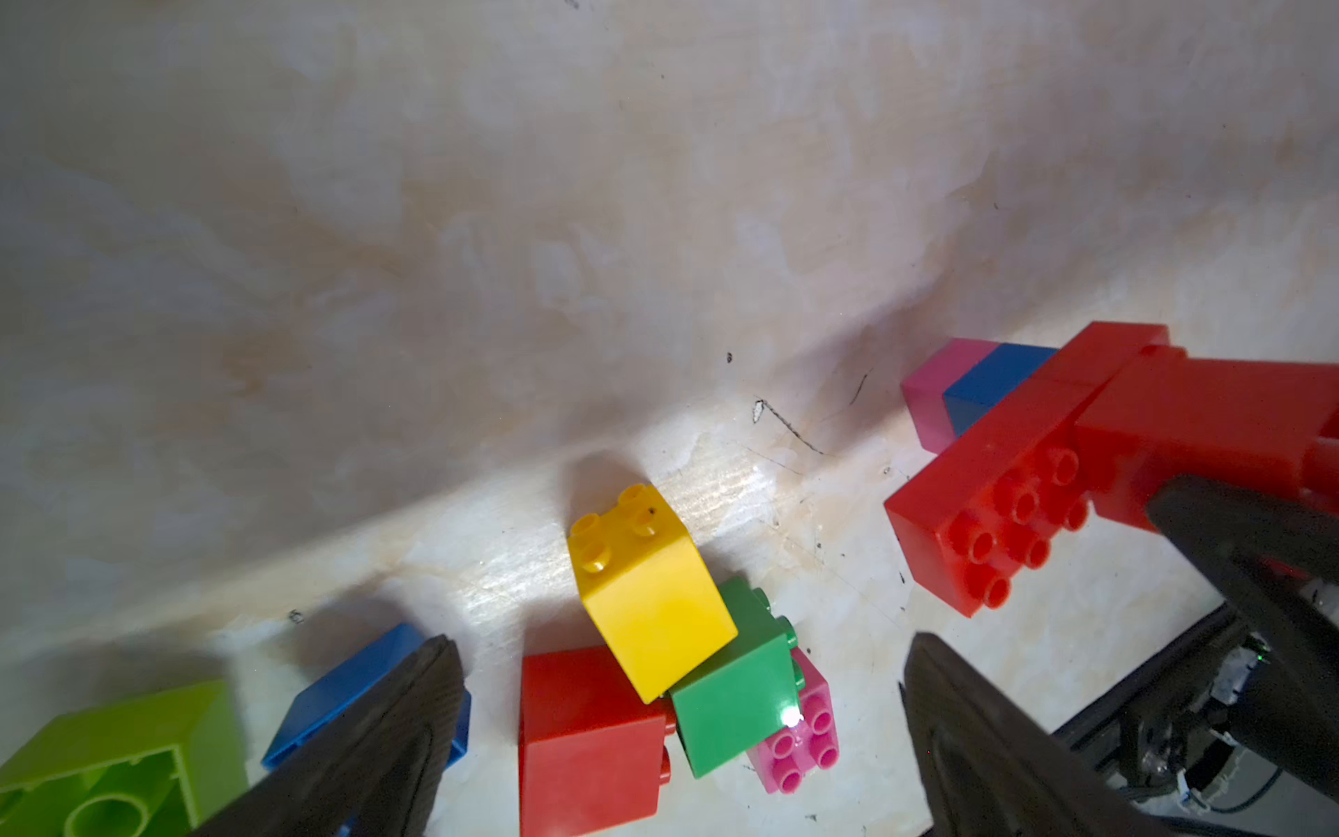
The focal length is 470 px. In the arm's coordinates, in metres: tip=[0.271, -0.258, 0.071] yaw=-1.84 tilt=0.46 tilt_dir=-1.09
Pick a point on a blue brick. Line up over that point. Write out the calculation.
Blue brick: at (1006, 367)
Where the gripper would land: (637, 591)
Error right in the picture ≈ 0.132 m
Error up in the picture ≈ 0.049 m
Picture right, in the arm's axes = (cos(yaw), sin(yaw)) = (cos(-1.84), sin(-1.84)) = (-0.266, -0.964)
Picture up, in the arm's axes = (-sin(yaw), cos(yaw)) = (0.964, -0.266)
Move = error right · picture right + error up · picture up = 0.132 · (-0.266, -0.964) + 0.049 · (0.964, -0.266) = (0.012, -0.140) m
Goal = tip + move = (0.271, -0.258) + (0.012, -0.140) = (0.283, -0.398) m
Distance to move = √(0.012² + (-0.140)²) = 0.141 m
Lined up already (within 0.02 m)? 0.141 ≥ 0.02, so no
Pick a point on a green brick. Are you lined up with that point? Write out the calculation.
Green brick: at (736, 699)
Where the gripper would land: (637, 591)
Error right in the picture ≈ 0.031 m
Error up in the picture ≈ -0.039 m
Picture right, in the arm's axes = (cos(yaw), sin(yaw)) = (cos(-1.84), sin(-1.84)) = (-0.266, -0.964)
Picture up, in the arm's axes = (-sin(yaw), cos(yaw)) = (0.964, -0.266)
Move = error right · picture right + error up · picture up = 0.031 · (-0.266, -0.964) + (-0.039) · (0.964, -0.266) = (-0.046, -0.020) m
Goal = tip + move = (0.271, -0.258) + (-0.046, -0.020) = (0.225, -0.278) m
Distance to move = √((-0.046)² + (-0.020)²) = 0.050 m
Lined up (within 0.02 m)? 0.050 ≥ 0.02, so no
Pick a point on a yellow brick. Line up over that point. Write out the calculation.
Yellow brick: at (653, 602)
Where the gripper would land: (637, 591)
Error right in the picture ≈ 0.004 m
Error up in the picture ≈ -0.004 m
Picture right, in the arm's axes = (cos(yaw), sin(yaw)) = (cos(-1.84), sin(-1.84)) = (-0.266, -0.964)
Picture up, in the arm's axes = (-sin(yaw), cos(yaw)) = (0.964, -0.266)
Move = error right · picture right + error up · picture up = 0.004 · (-0.266, -0.964) + (-0.004) · (0.964, -0.266) = (-0.005, -0.003) m
Goal = tip + move = (0.271, -0.258) + (-0.005, -0.003) = (0.266, -0.261) m
Distance to move = √((-0.005)² + (-0.003)²) = 0.006 m
Lined up already (within 0.02 m)? 0.006 < 0.02, so yes
